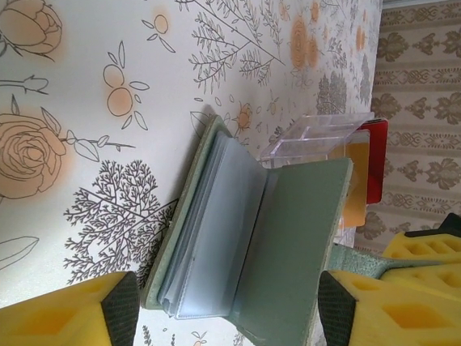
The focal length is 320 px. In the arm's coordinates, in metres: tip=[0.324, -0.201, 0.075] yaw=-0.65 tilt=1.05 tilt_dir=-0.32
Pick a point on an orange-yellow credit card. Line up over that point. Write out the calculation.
Orange-yellow credit card: pixel (356, 190)
Going straight down, the gripper lands at: (98, 245)
Offset right in the image: about 0.219 m
Offset up in the image: about -0.017 m, ignoring height (the point only appears above the landing spot because of the viewpoint)
Image right, in the arm's axes = (cos(yaw), sin(yaw)) = (cos(-0.65), sin(-0.65)) = (0.796, -0.605)
Image up, in the arm's axes = (-sin(yaw), cos(yaw)) = (0.605, 0.796)
Move = offset right * image right + offset up * image up = 0.219 * (0.796, -0.605) + (-0.017) * (0.605, 0.796) = (0.164, -0.146) m
Goal = tip + move = (0.324, -0.201) + (0.164, -0.146) = (0.488, -0.347) m
Length of the move = sqrt(0.164^2 + (-0.146)^2) = 0.220 m
Lined up already (within 0.02 m)? 0.220 >= 0.02, so no
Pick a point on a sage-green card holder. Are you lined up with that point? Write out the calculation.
Sage-green card holder: pixel (285, 250)
Going straight down, the gripper lands at: (98, 245)
Offset right in the image: about 0.076 m
Offset up in the image: about -0.020 m
Image right, in the arm's axes = (cos(yaw), sin(yaw)) = (cos(-0.65), sin(-0.65)) = (0.796, -0.605)
Image up, in the arm's axes = (-sin(yaw), cos(yaw)) = (0.605, 0.796)
Move = offset right * image right + offset up * image up = 0.076 * (0.796, -0.605) + (-0.020) * (0.605, 0.796) = (0.048, -0.062) m
Goal = tip + move = (0.324, -0.201) + (0.048, -0.062) = (0.372, -0.263) m
Length of the move = sqrt(0.048^2 + (-0.062)^2) = 0.078 m
Lined up (within 0.02 m)? 0.078 >= 0.02, so no
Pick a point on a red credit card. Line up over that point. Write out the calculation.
Red credit card: pixel (374, 157)
Going straight down, the gripper lands at: (98, 245)
Offset right in the image: about 0.243 m
Offset up in the image: about 0.010 m
Image right, in the arm's axes = (cos(yaw), sin(yaw)) = (cos(-0.65), sin(-0.65)) = (0.796, -0.605)
Image up, in the arm's axes = (-sin(yaw), cos(yaw)) = (0.605, 0.796)
Move = offset right * image right + offset up * image up = 0.243 * (0.796, -0.605) + 0.010 * (0.605, 0.796) = (0.199, -0.139) m
Goal = tip + move = (0.324, -0.201) + (0.199, -0.139) = (0.523, -0.340) m
Length of the move = sqrt(0.199^2 + (-0.139)^2) = 0.243 m
Lined up already (within 0.02 m)? 0.243 >= 0.02, so no
